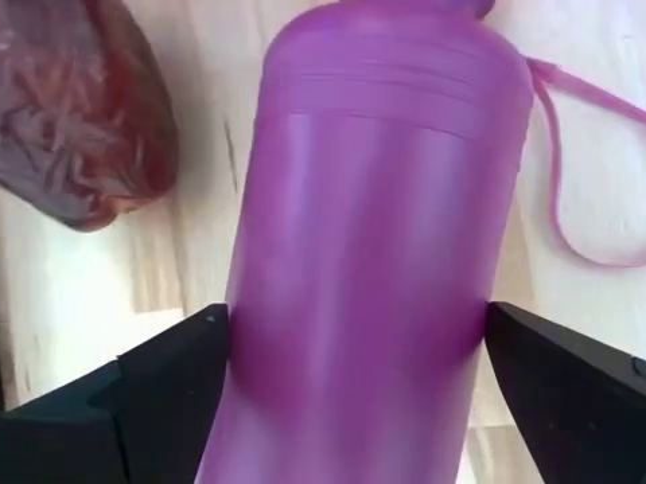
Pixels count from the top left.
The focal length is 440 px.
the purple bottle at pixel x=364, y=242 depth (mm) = 89
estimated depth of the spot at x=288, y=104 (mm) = 94
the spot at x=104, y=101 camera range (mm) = 124
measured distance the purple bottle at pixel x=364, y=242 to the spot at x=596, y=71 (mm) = 99
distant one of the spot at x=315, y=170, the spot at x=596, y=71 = spot at x=596, y=71
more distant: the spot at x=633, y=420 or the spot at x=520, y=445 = spot at x=520, y=445
